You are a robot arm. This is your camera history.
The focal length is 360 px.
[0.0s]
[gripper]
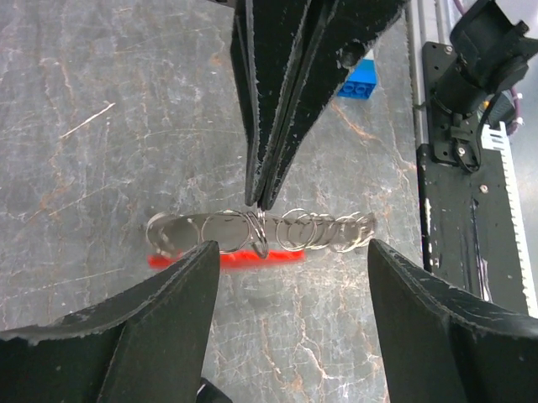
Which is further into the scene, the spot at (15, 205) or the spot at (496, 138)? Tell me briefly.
Looks like the spot at (496, 138).
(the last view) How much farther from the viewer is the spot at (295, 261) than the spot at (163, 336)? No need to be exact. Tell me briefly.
Depth difference is 292 millimetres.
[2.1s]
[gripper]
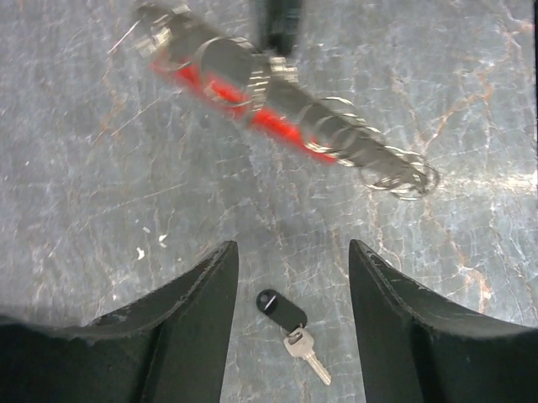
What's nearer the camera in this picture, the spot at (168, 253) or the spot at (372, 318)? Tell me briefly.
The spot at (372, 318).
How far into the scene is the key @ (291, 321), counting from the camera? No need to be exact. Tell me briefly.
Looks like 308 millimetres.
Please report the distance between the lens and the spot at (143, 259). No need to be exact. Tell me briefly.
I'd say 345 millimetres.
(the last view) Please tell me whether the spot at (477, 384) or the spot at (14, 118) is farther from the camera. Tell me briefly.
The spot at (14, 118), it's more distant.
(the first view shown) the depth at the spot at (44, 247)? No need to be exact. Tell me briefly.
I'd say 363 millimetres.
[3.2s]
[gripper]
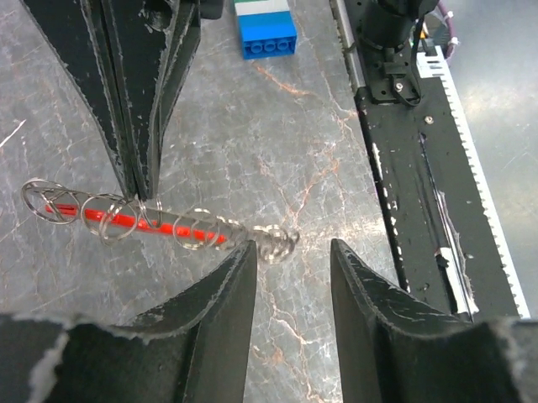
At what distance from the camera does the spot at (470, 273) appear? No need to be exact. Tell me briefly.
It's about 372 millimetres away.
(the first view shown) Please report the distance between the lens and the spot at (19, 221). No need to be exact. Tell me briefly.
It's about 370 millimetres away.
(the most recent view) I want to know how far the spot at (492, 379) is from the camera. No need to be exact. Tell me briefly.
31 millimetres, roughly.
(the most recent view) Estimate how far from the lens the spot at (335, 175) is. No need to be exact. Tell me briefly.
Maybe 404 millimetres.
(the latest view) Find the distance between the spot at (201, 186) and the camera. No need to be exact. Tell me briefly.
That's 392 millimetres.
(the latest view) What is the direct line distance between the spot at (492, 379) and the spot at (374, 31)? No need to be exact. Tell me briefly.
Somewhere around 468 millimetres.
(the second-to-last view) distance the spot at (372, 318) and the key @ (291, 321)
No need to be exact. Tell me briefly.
Straight line: 217 millimetres.
